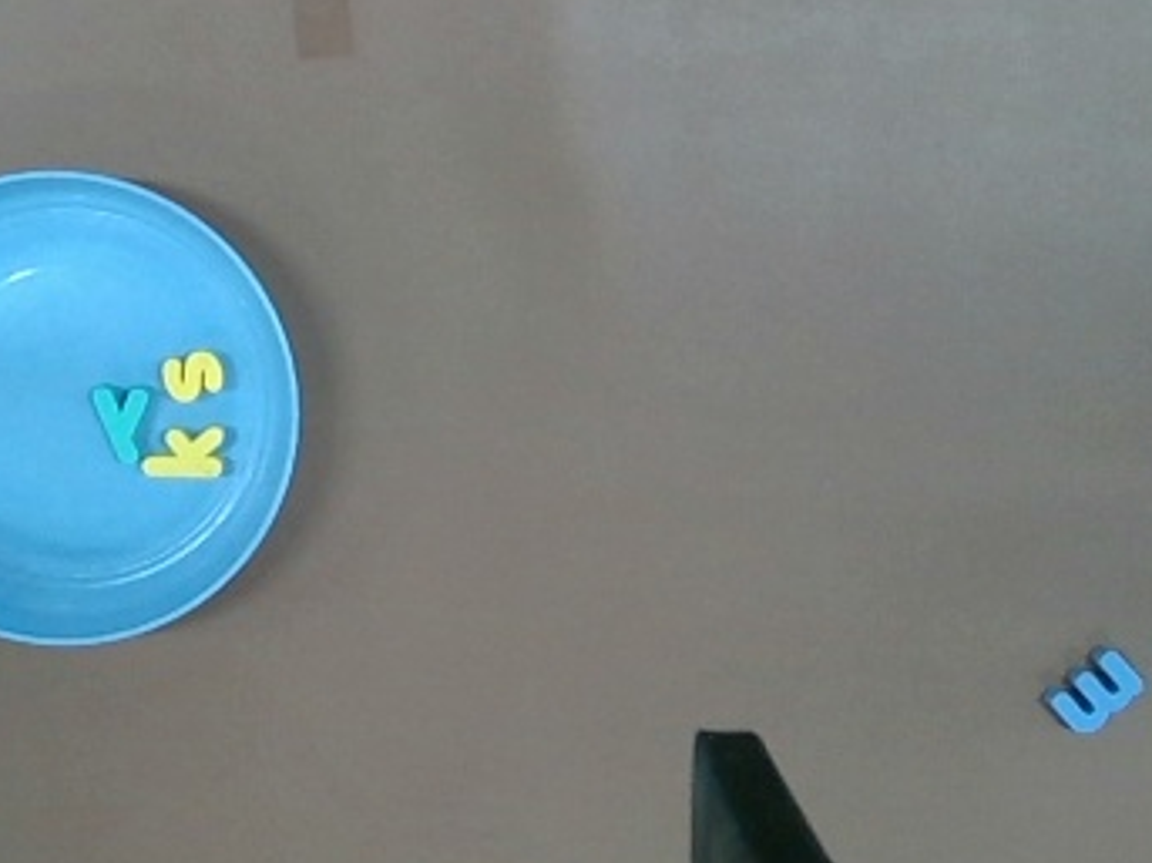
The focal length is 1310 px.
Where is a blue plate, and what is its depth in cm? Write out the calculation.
Pixel: (45, 340)
Opposite edges: (58, 172), (58, 643)
Apparent size = 643 - 172 = 471 px
True size ≈ 19.8 cm
Depth = focal length × true size / apparent size = 1310 × 19.8 / 471 = 55.1 cm
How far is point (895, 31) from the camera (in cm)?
54.4
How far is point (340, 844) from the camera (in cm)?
57.4
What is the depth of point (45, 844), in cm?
57.6
